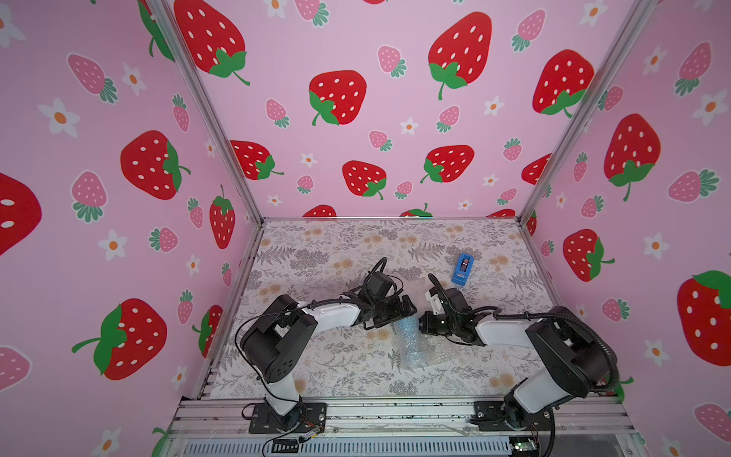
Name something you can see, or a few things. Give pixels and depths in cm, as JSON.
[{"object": "aluminium rail frame", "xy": [366, 416], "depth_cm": 77.0}]
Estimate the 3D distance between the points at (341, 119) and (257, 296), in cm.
68.3
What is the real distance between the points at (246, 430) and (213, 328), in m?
0.358
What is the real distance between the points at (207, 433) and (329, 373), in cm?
34.2
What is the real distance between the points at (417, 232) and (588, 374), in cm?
80.7
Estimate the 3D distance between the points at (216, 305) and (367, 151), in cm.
76.6
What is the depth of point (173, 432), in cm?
75.2
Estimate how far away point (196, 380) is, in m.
0.857
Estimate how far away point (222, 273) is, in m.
1.000
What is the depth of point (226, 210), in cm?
102.9
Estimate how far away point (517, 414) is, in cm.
65.5
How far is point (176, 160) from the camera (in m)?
0.777
